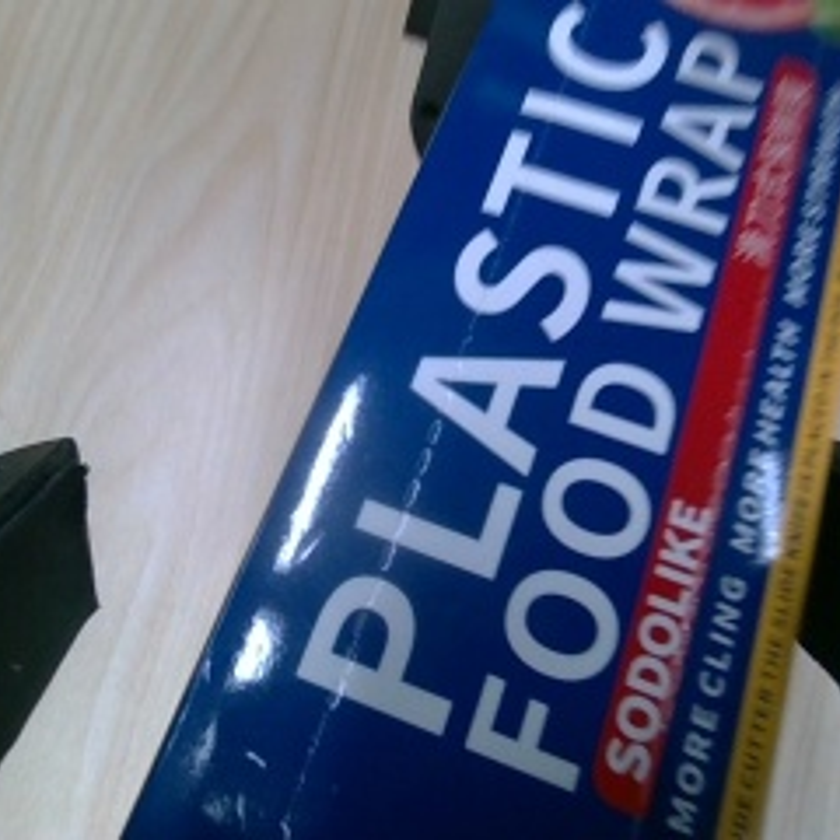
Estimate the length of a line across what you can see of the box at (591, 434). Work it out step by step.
True size ≈ 5.1 cm
Opposite edges: (325, 383), (820, 479)
Size in pixels = sqrt((820 - 325)^2 + (479 - 383)^2) = 504 px
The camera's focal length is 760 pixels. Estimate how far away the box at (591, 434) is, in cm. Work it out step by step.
Distance = focal length * true size / size in pixels = 760 * 5.1 / 504 = 7.7 cm
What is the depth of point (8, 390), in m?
0.20
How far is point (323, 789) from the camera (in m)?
0.07
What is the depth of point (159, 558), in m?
0.19
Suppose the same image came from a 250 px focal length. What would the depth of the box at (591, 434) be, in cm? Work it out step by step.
Distance = focal length * true size / size in pixels = 250 * 5.1 / 504 = 2.5 cm
